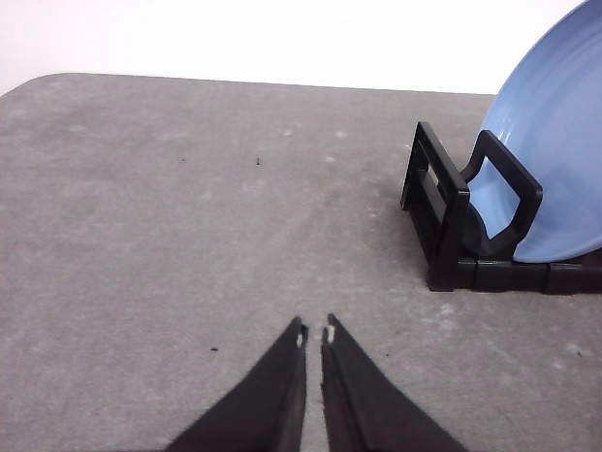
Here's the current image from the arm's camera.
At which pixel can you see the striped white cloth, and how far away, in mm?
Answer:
This image doesn't seem to have a striped white cloth in it.
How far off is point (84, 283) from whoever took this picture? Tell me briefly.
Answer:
298mm or so.
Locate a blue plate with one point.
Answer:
(563, 156)
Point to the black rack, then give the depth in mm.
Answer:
(448, 235), 286mm
